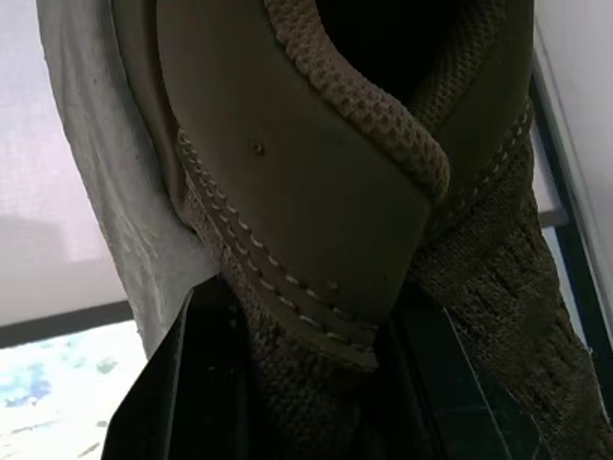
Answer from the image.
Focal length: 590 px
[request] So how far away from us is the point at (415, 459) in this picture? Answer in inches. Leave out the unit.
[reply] 2.6
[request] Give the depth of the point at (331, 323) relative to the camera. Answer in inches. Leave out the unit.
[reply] 2.7
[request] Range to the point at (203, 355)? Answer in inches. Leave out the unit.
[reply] 2.6
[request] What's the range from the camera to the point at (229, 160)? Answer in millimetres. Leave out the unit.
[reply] 69
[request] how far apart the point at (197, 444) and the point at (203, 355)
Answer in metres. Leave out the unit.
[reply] 0.010
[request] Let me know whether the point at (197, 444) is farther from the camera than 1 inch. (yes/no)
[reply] Yes.
